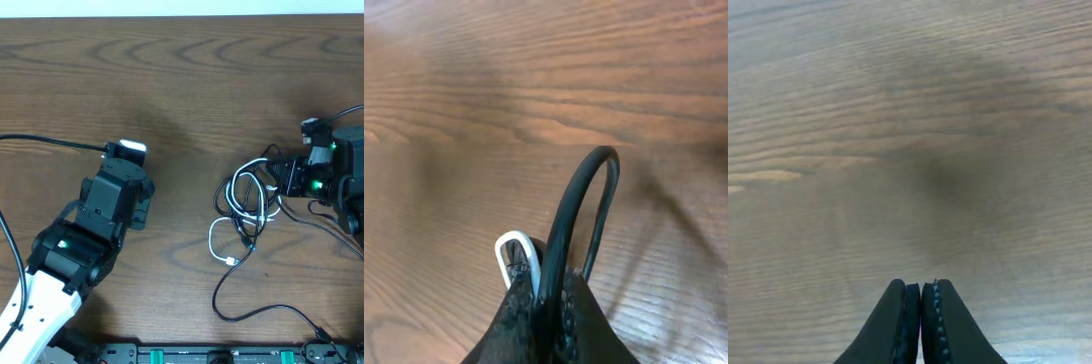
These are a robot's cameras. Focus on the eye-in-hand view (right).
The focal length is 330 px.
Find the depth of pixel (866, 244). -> Maybe 28.2 cm.
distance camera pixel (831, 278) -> The depth is 27.9 cm.
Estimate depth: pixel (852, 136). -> Estimated at 31.5 cm.
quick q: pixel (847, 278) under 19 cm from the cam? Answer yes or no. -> No
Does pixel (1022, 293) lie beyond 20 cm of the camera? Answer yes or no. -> Yes
